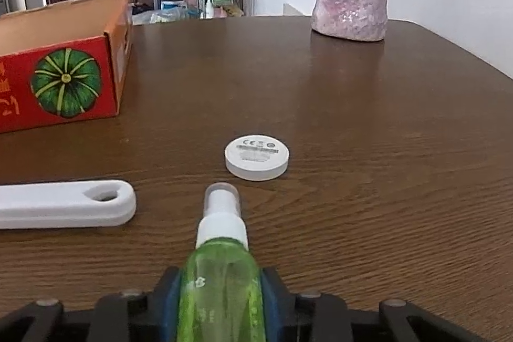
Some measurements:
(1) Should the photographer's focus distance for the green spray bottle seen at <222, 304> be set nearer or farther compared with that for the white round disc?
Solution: Nearer
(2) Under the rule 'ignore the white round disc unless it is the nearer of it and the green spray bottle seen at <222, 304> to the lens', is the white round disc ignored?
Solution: Yes
